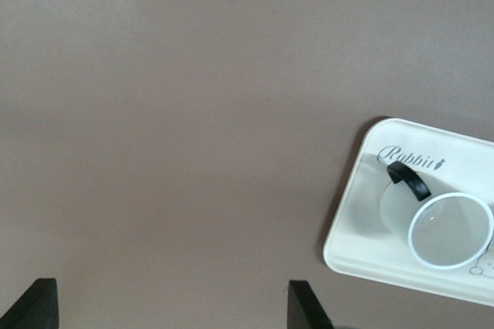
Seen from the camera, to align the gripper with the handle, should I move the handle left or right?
Left
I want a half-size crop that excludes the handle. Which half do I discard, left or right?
Right
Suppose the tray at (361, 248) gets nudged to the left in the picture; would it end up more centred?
Yes
